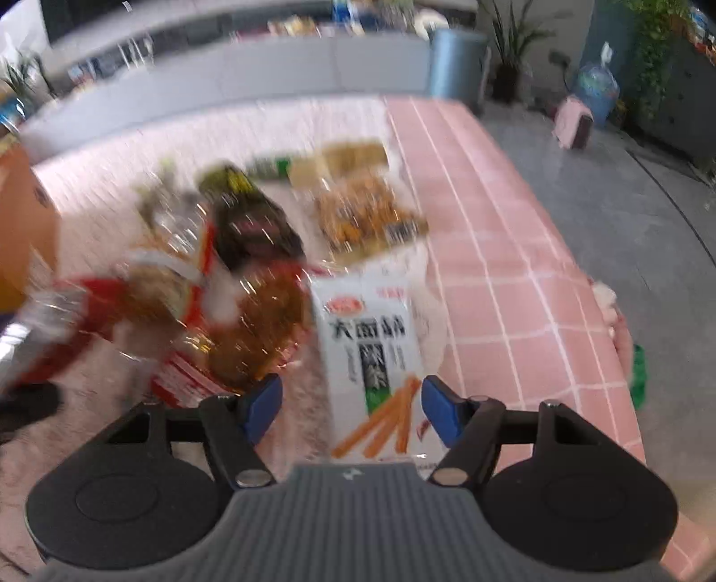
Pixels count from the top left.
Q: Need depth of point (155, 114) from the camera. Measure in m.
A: 1.336
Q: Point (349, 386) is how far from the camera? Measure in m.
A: 0.190
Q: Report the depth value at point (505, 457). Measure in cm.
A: 15.3
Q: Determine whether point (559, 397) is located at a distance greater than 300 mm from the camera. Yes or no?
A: no
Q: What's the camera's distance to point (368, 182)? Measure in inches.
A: 10.4
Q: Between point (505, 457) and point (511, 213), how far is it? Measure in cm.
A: 22.3
